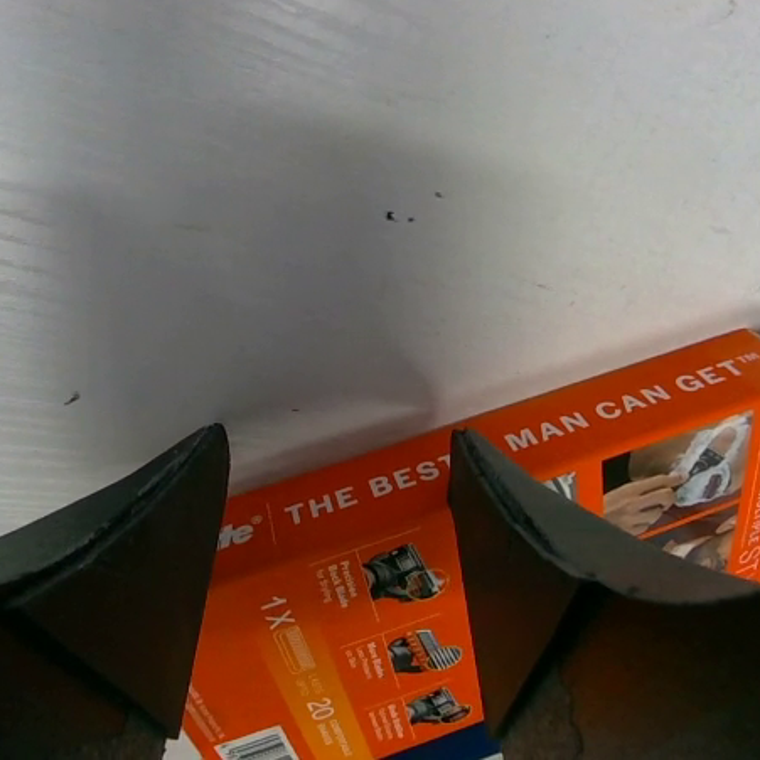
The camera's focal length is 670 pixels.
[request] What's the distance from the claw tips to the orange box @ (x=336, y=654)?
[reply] approximately 2.3 in
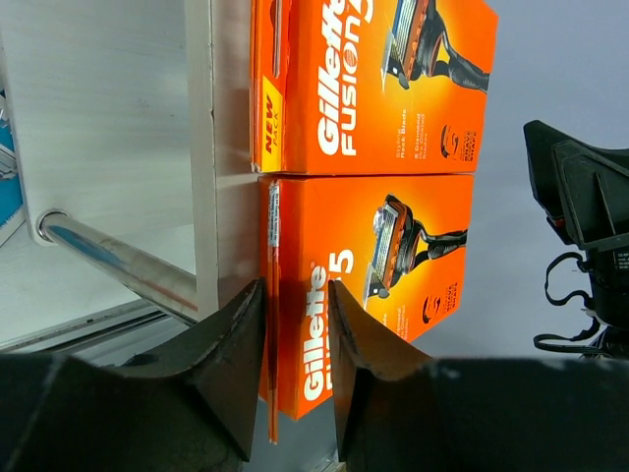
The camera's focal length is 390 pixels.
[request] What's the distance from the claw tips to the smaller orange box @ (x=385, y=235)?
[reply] approximately 2.2 in
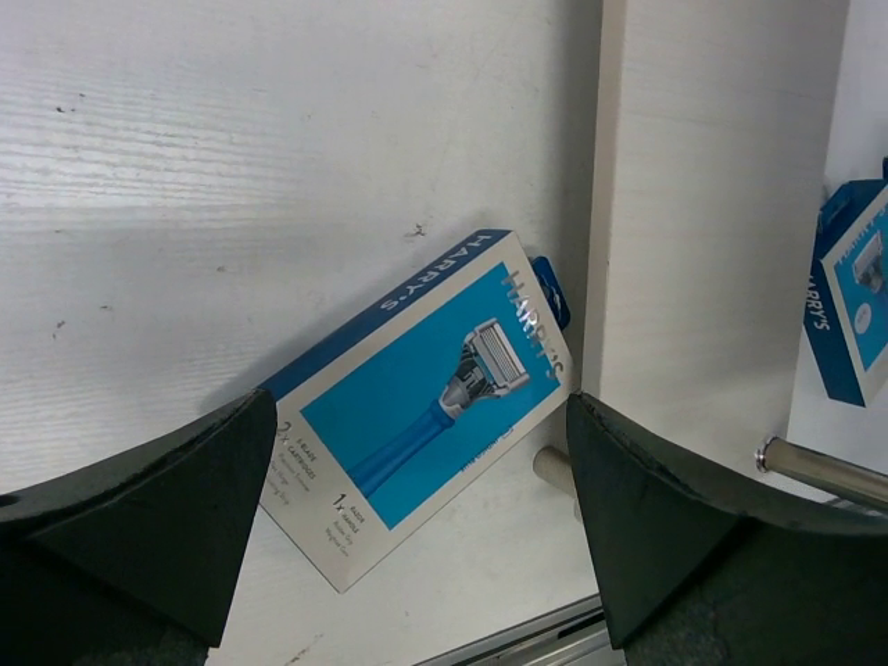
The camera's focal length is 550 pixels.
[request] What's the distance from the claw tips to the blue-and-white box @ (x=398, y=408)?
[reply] approximately 5.5 in
